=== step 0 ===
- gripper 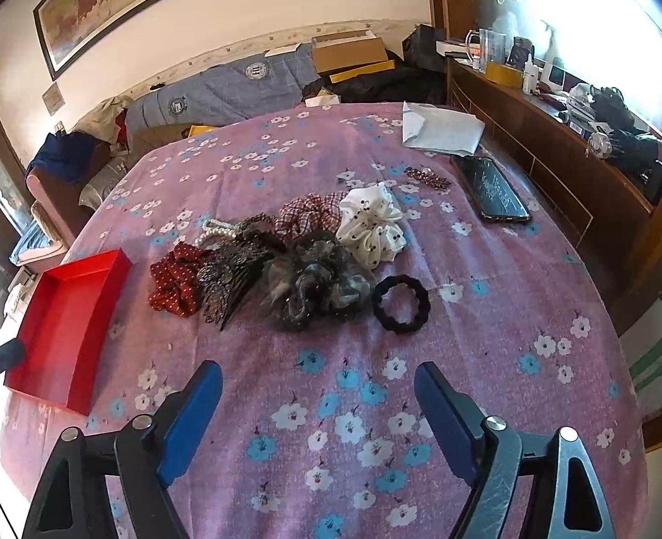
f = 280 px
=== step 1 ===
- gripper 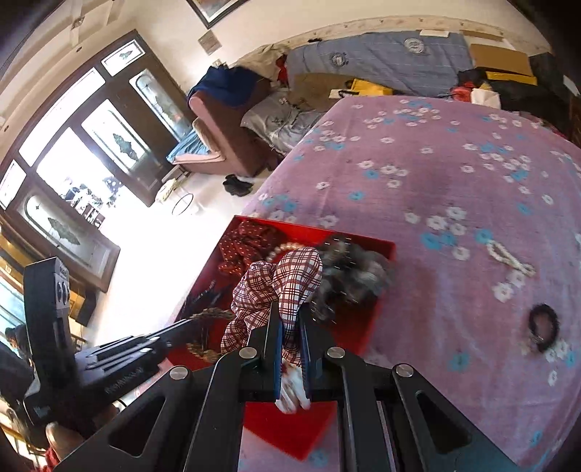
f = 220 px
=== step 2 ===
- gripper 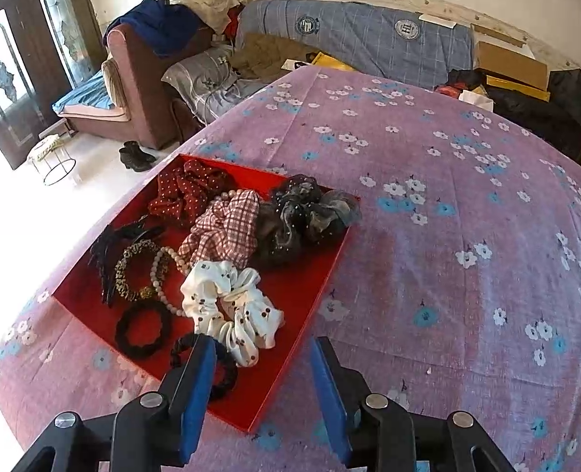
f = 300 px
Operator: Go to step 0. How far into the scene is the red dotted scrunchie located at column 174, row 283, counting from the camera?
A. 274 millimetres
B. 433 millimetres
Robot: A
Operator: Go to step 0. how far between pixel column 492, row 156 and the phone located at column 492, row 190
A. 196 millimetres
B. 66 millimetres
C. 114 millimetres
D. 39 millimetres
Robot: C
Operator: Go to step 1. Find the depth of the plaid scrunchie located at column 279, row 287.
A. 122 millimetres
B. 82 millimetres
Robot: A
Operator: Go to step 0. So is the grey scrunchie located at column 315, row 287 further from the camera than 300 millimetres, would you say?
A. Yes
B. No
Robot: B
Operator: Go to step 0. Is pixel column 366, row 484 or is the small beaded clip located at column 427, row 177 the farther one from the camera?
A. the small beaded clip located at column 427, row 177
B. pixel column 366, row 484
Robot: A
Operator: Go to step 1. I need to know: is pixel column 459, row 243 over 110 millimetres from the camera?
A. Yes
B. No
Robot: A
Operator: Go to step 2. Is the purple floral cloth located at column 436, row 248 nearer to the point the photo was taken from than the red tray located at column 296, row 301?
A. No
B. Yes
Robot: A
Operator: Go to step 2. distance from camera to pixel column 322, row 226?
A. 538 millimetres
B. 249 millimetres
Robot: B
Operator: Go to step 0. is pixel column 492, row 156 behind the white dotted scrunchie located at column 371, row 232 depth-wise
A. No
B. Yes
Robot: B
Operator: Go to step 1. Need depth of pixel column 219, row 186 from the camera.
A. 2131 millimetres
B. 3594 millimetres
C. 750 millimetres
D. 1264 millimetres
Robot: A
